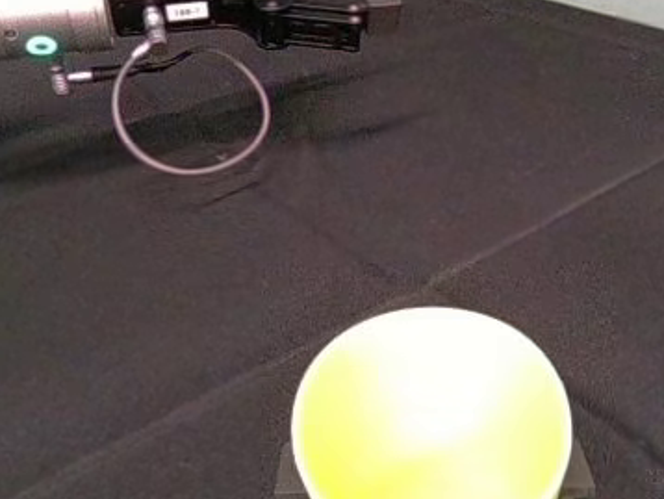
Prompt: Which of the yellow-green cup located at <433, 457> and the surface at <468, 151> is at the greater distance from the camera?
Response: surface at <468, 151>

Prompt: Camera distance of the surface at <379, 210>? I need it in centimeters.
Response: 38

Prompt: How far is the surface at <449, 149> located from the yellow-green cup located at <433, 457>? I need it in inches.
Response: 10

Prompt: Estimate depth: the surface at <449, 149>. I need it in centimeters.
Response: 43

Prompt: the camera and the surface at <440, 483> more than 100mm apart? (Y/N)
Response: Y

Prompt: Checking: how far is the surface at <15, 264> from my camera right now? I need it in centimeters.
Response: 38

